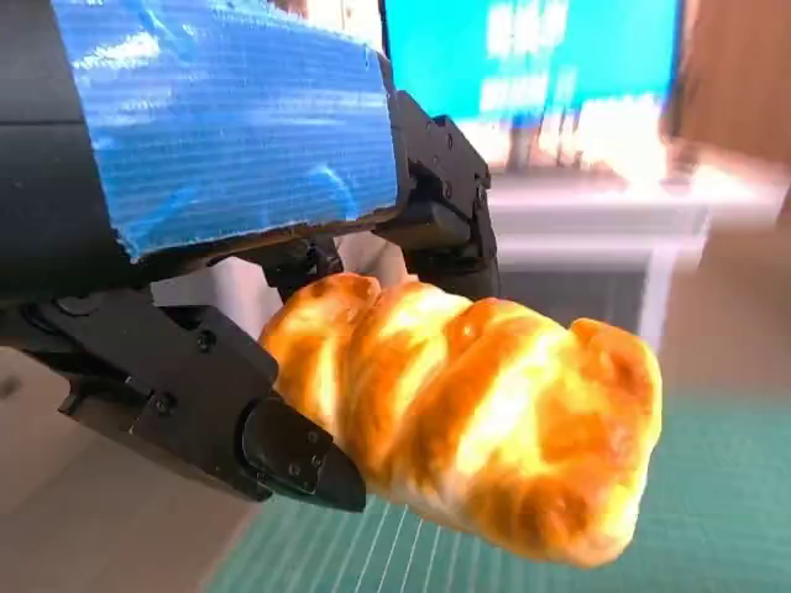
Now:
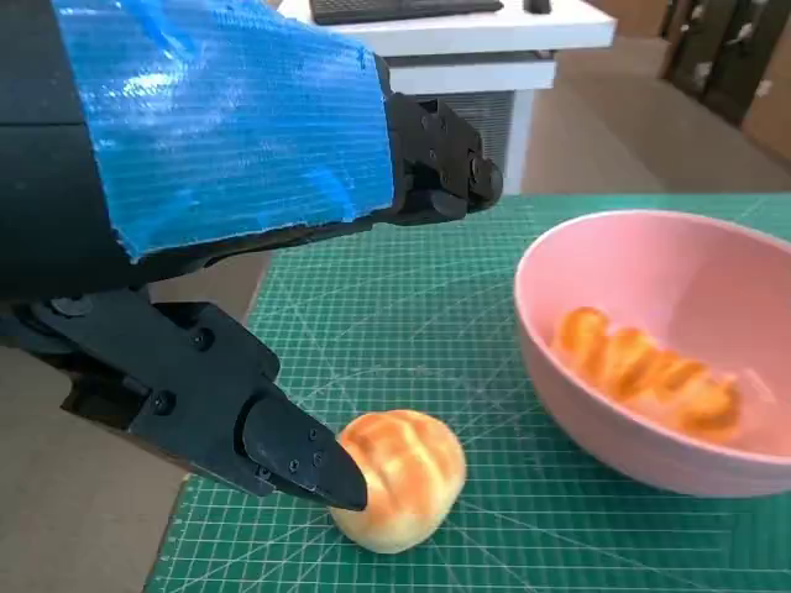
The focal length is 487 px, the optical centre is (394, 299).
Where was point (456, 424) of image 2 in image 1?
out of view
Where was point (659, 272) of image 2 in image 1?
out of view
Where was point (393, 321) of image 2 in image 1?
out of view
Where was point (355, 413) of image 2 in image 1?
out of view
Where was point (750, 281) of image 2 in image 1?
out of view
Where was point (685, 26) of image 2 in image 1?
out of view
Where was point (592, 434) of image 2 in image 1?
out of view
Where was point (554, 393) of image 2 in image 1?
out of view
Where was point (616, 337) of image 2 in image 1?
out of view
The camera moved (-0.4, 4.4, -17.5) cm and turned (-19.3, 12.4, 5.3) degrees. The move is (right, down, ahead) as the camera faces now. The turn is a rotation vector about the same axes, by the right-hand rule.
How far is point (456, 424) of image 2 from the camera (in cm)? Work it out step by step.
Same point in image 1: out of view, so can't triangulate
Estimated depth ≈ 31.4 cm
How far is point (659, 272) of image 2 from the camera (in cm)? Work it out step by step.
Same point in image 1: out of view, so can't triangulate
Estimated depth ≈ 33.5 cm
